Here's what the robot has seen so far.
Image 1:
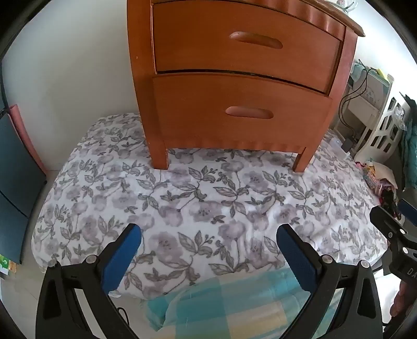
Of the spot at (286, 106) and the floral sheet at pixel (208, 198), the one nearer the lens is the spot at (286, 106).
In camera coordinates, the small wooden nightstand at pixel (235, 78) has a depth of 24 cm.
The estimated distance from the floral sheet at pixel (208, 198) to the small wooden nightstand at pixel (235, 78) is 27 cm.
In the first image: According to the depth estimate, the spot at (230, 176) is 43 cm from the camera.
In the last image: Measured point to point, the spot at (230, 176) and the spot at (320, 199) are 29 cm apart.
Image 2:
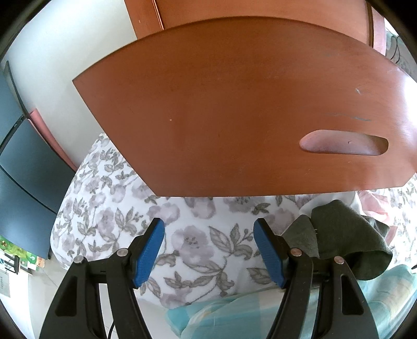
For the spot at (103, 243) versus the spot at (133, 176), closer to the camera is the spot at (103, 243).
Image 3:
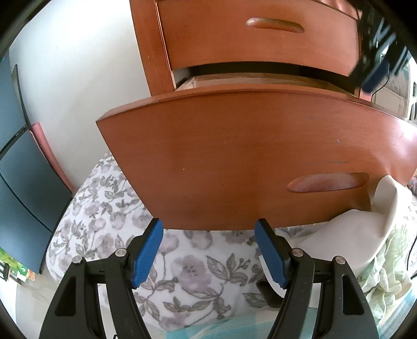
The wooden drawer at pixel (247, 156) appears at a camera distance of 9 cm.
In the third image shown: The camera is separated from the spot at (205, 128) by 8 cm.
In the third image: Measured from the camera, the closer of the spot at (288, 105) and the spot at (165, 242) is the spot at (288, 105).
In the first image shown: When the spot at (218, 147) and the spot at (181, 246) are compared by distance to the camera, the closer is the spot at (181, 246).
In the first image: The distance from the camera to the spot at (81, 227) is 29 cm.
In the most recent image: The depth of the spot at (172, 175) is 11 cm.
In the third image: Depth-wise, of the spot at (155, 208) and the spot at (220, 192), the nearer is the spot at (220, 192).
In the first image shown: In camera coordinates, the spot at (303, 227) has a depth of 34 cm.
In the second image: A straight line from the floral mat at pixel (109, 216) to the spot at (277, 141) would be 36 cm long.
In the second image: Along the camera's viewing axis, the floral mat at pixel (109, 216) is 30 cm out.
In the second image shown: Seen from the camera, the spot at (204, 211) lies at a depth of 27 cm.
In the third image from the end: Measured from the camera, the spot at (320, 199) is 39 cm away.
